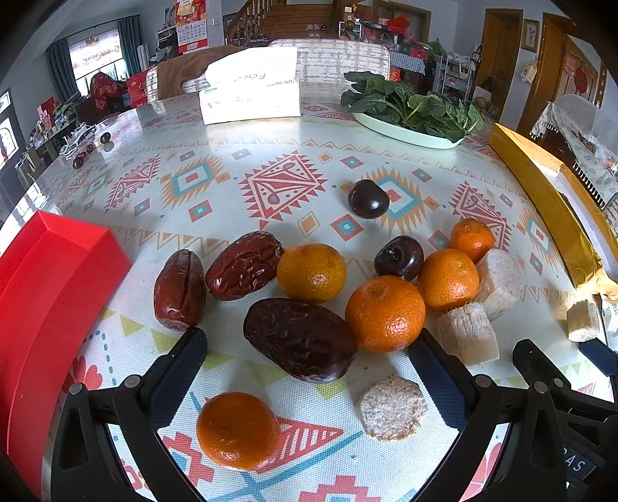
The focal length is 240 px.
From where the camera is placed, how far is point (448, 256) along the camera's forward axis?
0.353 ft

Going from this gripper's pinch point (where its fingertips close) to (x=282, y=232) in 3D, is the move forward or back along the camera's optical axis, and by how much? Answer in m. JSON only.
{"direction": "forward", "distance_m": 0.026}

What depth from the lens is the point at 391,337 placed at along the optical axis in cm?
8.9

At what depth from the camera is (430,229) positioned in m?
0.161

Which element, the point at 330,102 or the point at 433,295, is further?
the point at 330,102

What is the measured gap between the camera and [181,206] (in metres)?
0.176

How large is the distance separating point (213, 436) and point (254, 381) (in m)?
0.040

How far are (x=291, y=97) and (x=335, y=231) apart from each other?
0.220 metres

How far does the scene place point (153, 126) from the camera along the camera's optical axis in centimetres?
32.4

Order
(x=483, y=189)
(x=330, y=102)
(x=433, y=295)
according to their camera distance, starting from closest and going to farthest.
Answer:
(x=433, y=295) < (x=483, y=189) < (x=330, y=102)

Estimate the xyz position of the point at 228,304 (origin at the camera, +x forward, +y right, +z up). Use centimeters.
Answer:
(12.5, -4.5, -2.5)

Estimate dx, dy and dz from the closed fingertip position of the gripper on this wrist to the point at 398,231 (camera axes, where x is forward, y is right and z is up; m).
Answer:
(0.028, 0.064, 0.055)

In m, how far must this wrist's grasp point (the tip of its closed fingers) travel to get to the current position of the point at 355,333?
0.041

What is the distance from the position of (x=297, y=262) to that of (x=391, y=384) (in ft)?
0.228

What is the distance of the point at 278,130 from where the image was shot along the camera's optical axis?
10.15 inches

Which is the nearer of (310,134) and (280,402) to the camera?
(280,402)

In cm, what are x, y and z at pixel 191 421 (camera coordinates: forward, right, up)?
(8.6, -5.7, -7.9)

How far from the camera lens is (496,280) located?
0.321 feet

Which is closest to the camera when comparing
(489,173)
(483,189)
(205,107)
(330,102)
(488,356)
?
(488,356)

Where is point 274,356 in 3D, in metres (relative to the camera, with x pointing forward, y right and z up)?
(0.091, -0.014, -0.039)

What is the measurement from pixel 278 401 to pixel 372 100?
1.020 feet

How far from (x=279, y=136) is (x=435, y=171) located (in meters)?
0.177

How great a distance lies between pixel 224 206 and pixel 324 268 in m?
0.110

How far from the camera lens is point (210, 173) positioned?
0.203 meters

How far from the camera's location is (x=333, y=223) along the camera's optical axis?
0.162 meters

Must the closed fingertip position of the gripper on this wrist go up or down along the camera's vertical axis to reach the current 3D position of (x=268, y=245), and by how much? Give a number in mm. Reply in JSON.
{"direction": "up", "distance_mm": 42}

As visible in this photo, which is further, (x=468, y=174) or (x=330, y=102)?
(x=330, y=102)
